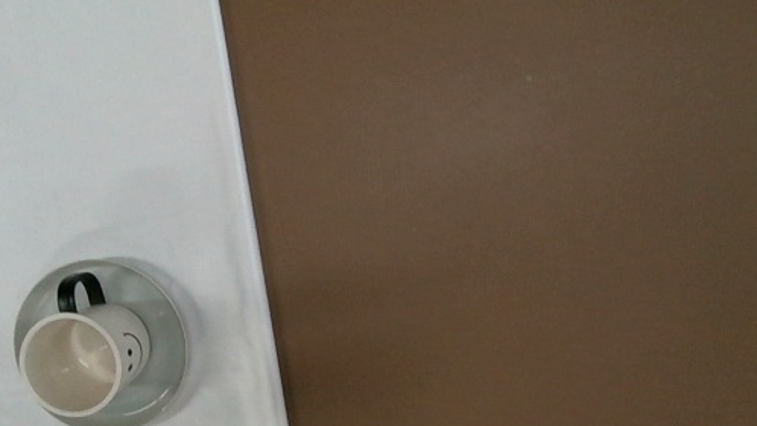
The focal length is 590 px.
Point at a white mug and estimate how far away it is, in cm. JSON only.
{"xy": [85, 355], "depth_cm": 61.2}
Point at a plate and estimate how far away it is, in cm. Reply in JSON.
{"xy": [128, 288], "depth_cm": 60.1}
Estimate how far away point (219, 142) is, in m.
0.587
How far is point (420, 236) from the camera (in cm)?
58.7
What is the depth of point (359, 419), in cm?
61.4
